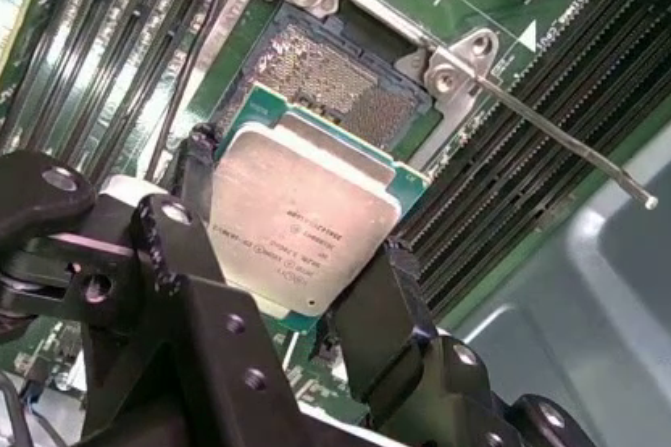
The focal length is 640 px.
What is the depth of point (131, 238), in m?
0.112
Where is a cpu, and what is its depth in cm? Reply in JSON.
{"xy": [302, 234], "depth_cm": 14.7}
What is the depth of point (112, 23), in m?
0.171
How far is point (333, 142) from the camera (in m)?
0.142
